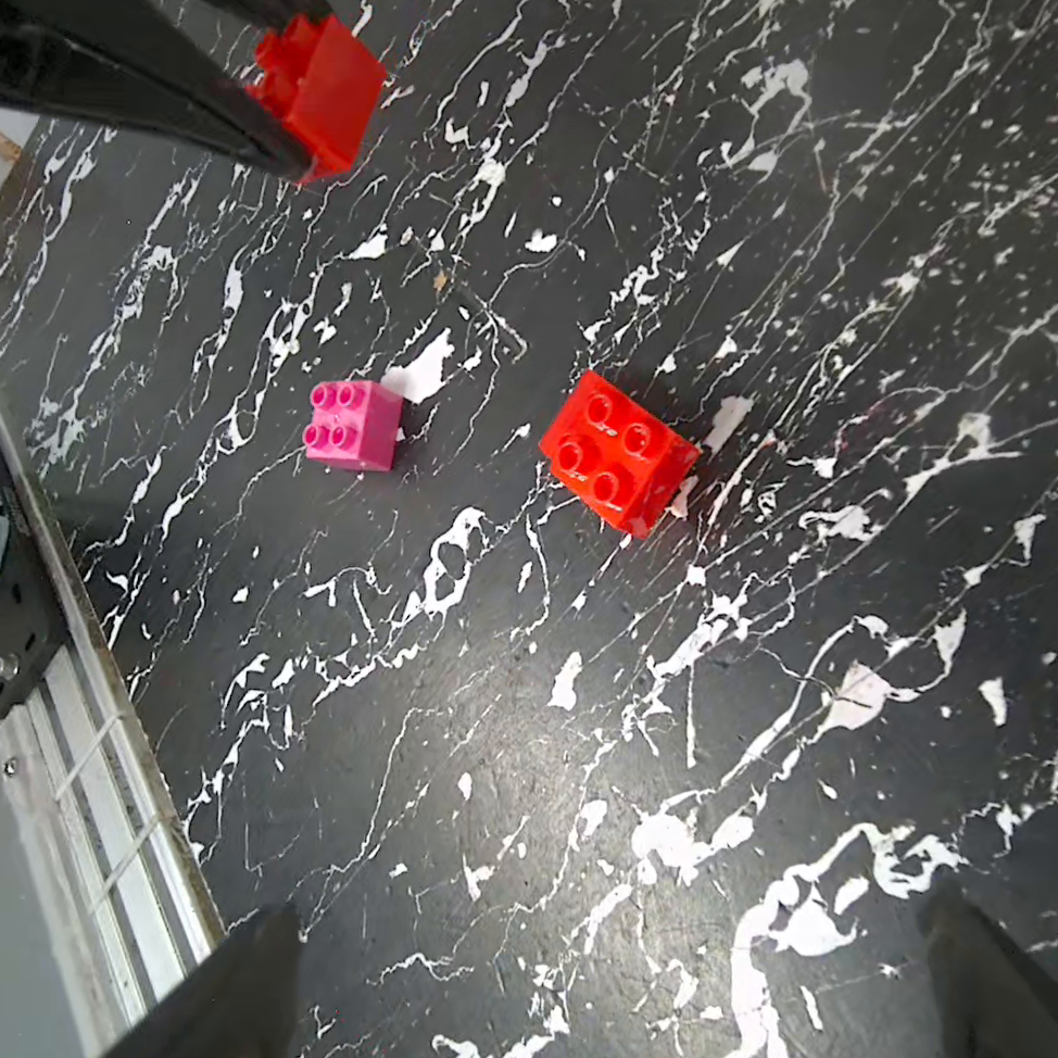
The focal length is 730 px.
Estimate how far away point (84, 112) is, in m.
0.179
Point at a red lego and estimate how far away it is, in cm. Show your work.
Position in the image: (620, 460)
Endpoints: (582, 499), (646, 412)
Apparent size = √((646 − 582)² + (499 − 412)²) = 108 px
True size ≈ 3.0 cm
Depth = focal length × true size / apparent size = 730 × 3.0 / 108 = 20.3 cm
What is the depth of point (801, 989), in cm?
20.5
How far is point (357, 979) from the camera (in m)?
0.273
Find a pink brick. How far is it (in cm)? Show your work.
Position in the image: (353, 432)
Endpoints: (311, 417), (397, 432)
Apparent size = √((397 − 311)² + (432 − 417)²) = 87 px
True size ≈ 3.8 cm
Depth = focal length × true size / apparent size = 730 × 3.8 / 87 = 31.9 cm
